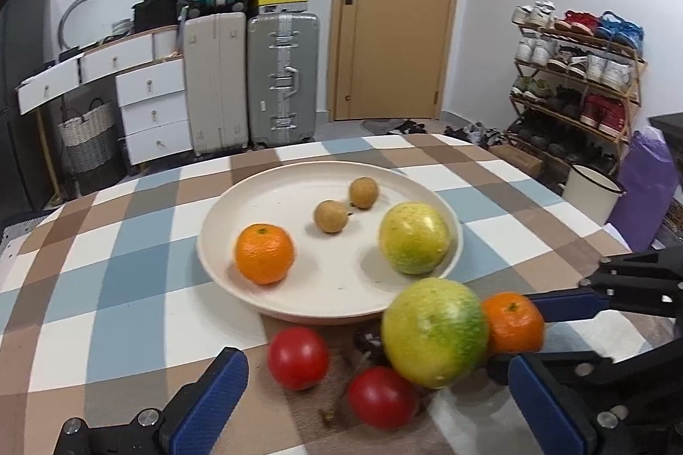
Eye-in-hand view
[request] the yellow-green fruit at (412, 238), width
I need it in m. Round it. Number only.
[reply] 0.06
[request] the large green fruit at (435, 326), width
I need it in m. Round it. Number only.
[reply] 0.05
[request] depth of the yellow-green fruit at (412, 238)
I need it in m. Round it. Number only.
[reply] 0.24
[request] Depth of the red tomato at (298, 353) from the viewer? I need it in m. Round it. Number only.
[reply] 0.17
[request] Determine whether the large green fruit at (435, 326) or the white bucket at (592, 191) is closer to the camera.
[reply] large green fruit
